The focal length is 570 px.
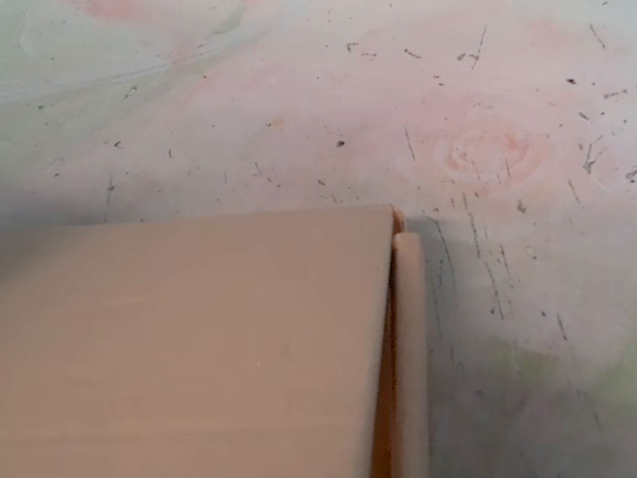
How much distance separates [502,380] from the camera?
0.159 metres

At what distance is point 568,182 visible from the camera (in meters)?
0.193

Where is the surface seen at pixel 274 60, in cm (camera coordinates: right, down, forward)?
(-2.0, -8.1, 27.5)

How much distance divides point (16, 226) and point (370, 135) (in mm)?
147

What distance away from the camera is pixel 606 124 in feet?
0.675

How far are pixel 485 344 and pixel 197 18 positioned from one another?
0.236 m

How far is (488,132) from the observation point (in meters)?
0.215

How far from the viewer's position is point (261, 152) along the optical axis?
23.7 cm

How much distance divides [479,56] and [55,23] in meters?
0.254

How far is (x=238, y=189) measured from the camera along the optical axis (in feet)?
0.743

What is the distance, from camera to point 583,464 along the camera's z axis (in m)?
0.142

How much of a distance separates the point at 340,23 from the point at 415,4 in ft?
0.127

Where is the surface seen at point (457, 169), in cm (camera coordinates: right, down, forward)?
(5.2, -2.4, 20.8)

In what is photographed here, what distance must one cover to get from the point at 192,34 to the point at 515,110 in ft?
0.581

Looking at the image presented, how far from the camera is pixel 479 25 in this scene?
25.8cm

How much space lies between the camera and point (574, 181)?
193 mm

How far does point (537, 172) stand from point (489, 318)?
5.9cm

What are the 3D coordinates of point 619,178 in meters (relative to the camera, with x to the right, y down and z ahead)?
(0.103, -0.019, 0.190)
